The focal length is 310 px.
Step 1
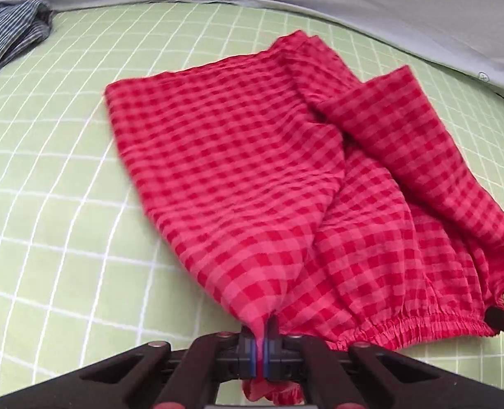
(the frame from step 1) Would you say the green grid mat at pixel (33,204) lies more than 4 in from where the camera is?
Yep
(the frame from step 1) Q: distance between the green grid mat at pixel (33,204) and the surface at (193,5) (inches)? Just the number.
17
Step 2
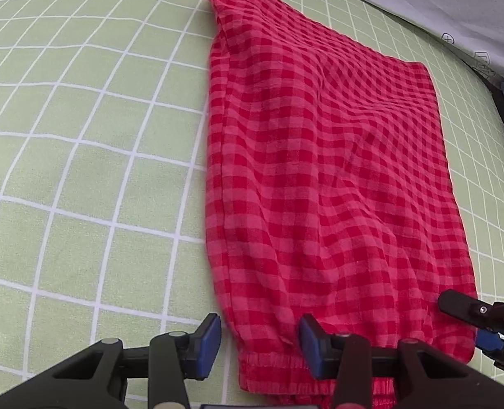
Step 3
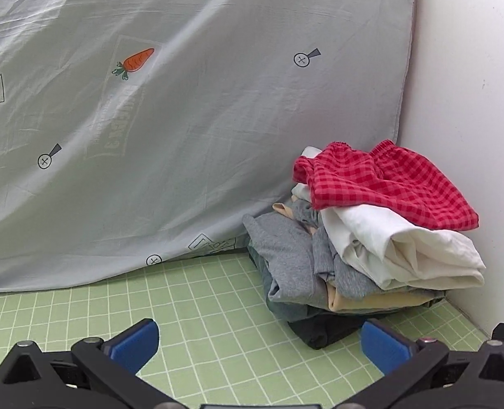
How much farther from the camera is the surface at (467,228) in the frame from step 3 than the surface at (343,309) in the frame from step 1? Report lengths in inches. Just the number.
8
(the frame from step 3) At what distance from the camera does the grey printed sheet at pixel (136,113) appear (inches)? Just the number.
19
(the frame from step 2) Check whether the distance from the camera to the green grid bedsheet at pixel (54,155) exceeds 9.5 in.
Nope
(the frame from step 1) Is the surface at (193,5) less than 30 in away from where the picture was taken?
Yep
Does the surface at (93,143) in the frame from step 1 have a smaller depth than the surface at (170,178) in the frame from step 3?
Yep
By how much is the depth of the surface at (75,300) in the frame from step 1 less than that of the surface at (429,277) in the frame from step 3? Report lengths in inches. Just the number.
6
